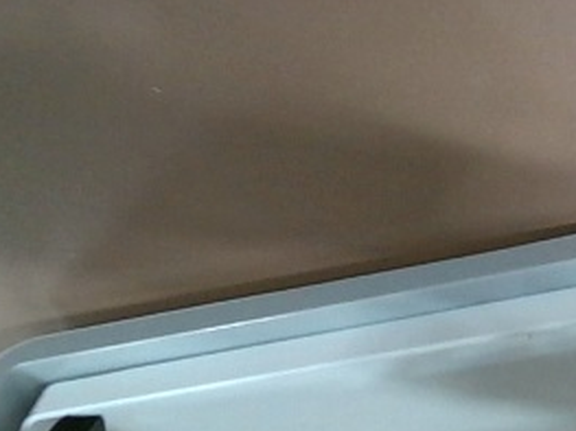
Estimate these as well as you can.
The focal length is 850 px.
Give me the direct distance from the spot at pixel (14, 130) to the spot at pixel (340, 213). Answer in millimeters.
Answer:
~85 mm
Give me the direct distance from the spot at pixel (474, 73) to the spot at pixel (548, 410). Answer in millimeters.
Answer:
~86 mm
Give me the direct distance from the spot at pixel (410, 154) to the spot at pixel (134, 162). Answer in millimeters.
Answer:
~71 mm
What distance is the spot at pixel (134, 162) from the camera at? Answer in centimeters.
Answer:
I'd estimate 22.5 cm.
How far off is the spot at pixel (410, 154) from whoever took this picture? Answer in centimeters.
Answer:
20.9 cm from the camera.
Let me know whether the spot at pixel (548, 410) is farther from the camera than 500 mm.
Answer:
nope
